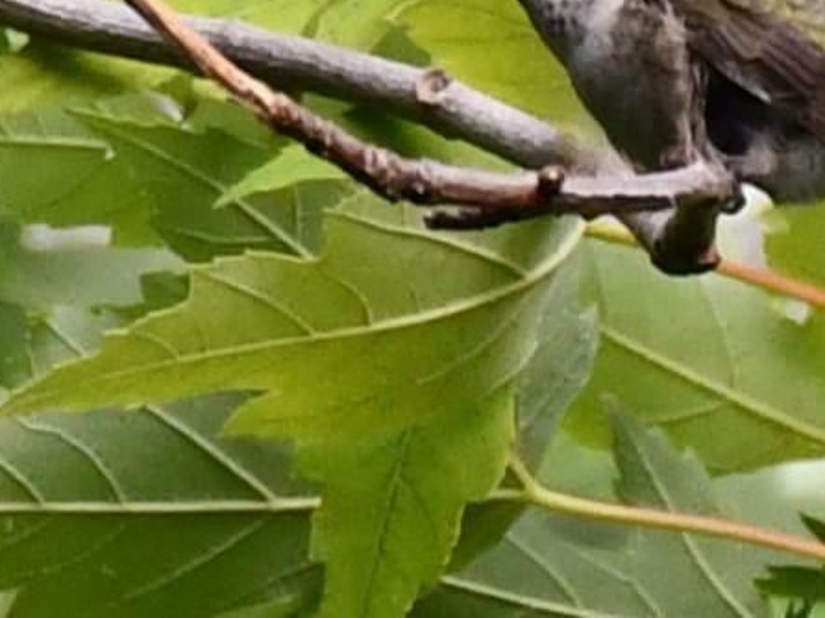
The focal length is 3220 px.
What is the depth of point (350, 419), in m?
0.351
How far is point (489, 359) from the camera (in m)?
0.358
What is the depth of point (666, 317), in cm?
42.1
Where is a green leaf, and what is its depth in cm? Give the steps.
Location: (335, 330)
Edges: (13, 396), (574, 247)
Size in pixels = sqrt((574 - 13)^2 + (396 - 247)^2) = 580 px
Real size ≈ 6.3 cm
Depth = focal length * real size / size in pixels = 3220 * 6.3 / 580 = 35.0 cm
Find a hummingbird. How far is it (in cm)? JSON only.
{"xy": [750, 71], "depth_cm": 33.0}
